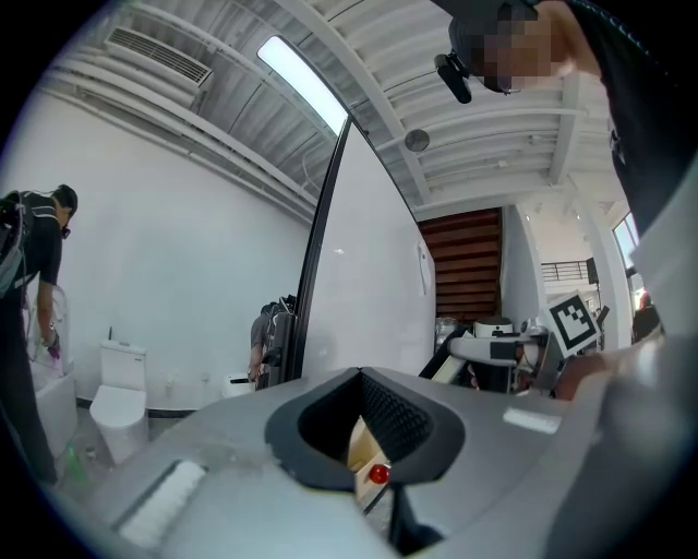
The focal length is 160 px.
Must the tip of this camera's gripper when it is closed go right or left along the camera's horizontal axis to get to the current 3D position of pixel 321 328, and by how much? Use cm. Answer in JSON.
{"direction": "left", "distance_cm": 5.6}

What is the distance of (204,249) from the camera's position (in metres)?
1.255

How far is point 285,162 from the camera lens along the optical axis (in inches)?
62.20

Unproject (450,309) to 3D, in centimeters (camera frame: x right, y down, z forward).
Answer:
(180.1, 50.0, 272.1)

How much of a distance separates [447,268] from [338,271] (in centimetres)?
245.5

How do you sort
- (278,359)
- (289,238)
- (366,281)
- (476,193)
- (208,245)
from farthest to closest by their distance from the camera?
(289,238) > (476,193) > (208,245) > (366,281) > (278,359)

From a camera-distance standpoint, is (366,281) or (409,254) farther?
(409,254)

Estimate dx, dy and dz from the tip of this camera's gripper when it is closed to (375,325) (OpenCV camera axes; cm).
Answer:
(5.0, 5.5, 28.6)

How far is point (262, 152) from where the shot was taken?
56.79 inches

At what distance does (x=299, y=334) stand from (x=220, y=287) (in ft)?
5.509

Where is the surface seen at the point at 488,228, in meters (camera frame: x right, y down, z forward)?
(1.855, -0.731, 1.817)

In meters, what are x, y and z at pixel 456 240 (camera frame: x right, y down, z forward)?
(1.416, -0.563, 1.985)

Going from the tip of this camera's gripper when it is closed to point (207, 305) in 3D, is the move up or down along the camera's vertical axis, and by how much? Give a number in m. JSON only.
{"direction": "down", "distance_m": 0.164}

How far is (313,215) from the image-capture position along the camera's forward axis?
2.150 meters

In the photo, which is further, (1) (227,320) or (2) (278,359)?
(1) (227,320)

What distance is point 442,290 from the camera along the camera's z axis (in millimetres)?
2549

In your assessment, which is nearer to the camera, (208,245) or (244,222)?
(208,245)

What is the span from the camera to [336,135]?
1107mm

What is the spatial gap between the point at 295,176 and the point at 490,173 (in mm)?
2278

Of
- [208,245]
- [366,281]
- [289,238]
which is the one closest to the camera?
[366,281]

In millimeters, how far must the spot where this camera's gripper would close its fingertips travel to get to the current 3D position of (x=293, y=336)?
133

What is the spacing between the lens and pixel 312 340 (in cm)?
23.5

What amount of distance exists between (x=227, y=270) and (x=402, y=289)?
1690 mm

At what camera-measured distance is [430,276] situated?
0.994 metres

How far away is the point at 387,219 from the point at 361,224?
17.5 centimetres

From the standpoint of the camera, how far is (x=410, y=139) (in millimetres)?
956

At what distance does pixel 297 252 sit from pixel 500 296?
336.9 cm
